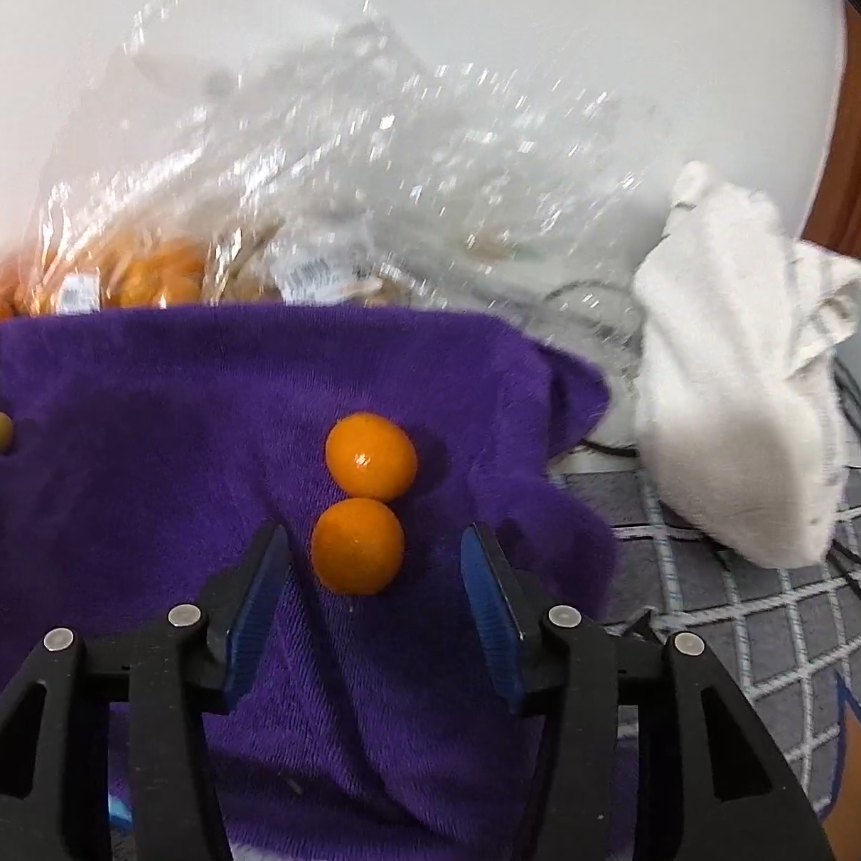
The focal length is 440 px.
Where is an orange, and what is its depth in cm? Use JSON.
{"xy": [359, 538], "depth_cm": 13.4}
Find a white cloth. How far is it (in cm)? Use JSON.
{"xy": [739, 419], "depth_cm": 12.5}
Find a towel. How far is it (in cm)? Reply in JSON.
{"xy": [166, 432], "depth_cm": 19.5}
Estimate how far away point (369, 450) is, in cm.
15.5
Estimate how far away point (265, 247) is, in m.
0.225
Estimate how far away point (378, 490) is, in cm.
15.3
